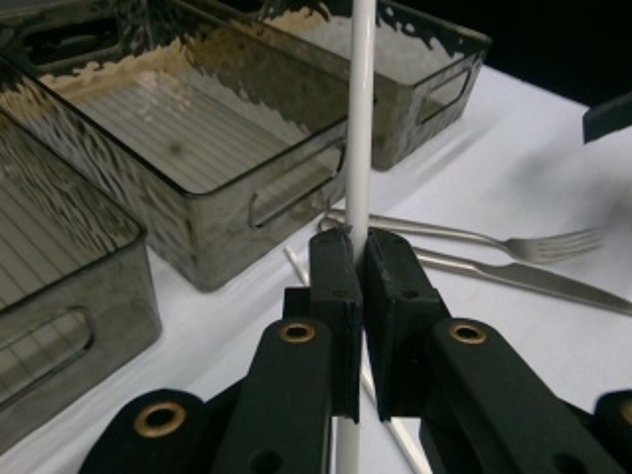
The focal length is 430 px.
Depth of point (320,105) from the viewer? Report lengths in inches. Just the number. 12.6
How much distance separates the camera from point (216,200)? Report lengths in inches. Just the number. 8.2
Compare the depth of the stick at (358,119) and point (504,196); which is closer to the camera? stick at (358,119)
How far from the camera would you say point (257,336) is? Report lengths in inches. Just the number. 9.4
Point (546,206) vs point (512,318): how much deeper into the scene is the first? Report lengths in inches. Just the number. 3.3
